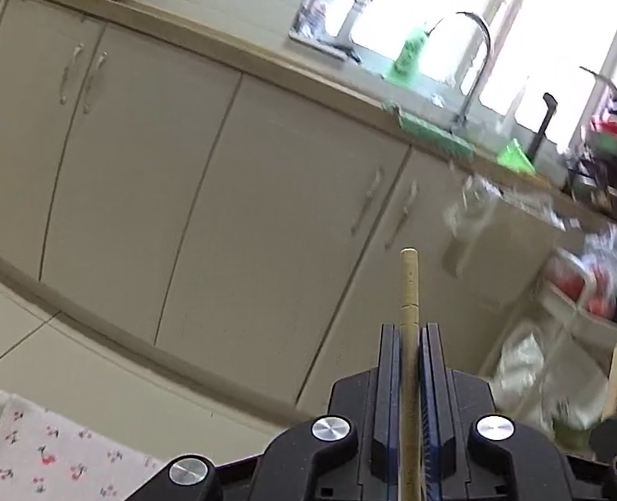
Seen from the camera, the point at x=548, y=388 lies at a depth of 29 in.
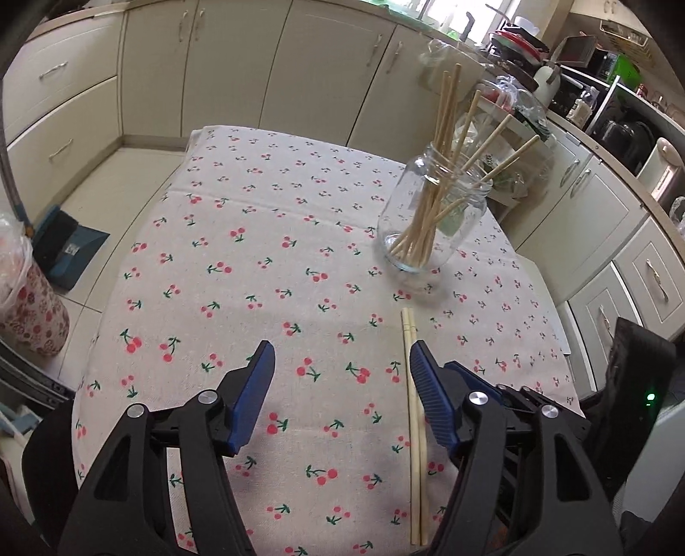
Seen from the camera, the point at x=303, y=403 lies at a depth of 6 in.
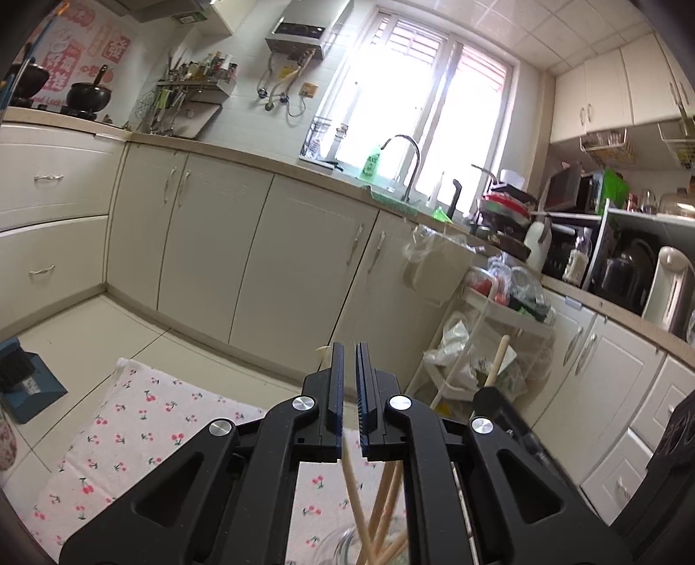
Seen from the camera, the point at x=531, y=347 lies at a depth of 30 in.
